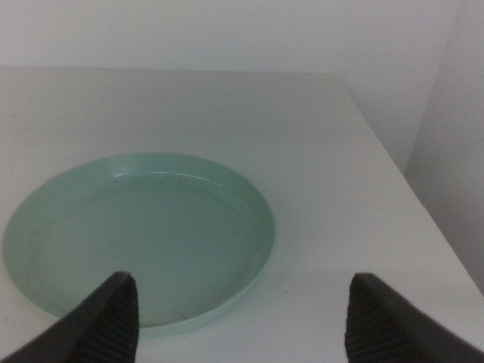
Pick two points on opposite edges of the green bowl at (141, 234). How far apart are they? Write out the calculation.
Actual size ~ 18.8 cm
Opposite edges: (4, 240), (274, 240)
Size in the image = 274 - 4 = 270 px
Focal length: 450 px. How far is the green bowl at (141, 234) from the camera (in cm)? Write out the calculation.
Depth = focal length * actual size / size in the image = 450 * 18.8 / 270 = 31.3 cm
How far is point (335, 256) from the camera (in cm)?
32.7
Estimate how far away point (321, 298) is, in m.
0.294
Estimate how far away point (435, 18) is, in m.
0.589
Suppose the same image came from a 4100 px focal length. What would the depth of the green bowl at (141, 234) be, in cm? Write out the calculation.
Depth = focal length * actual size / size in the image = 4100 * 18.8 / 270 = 285.5 cm
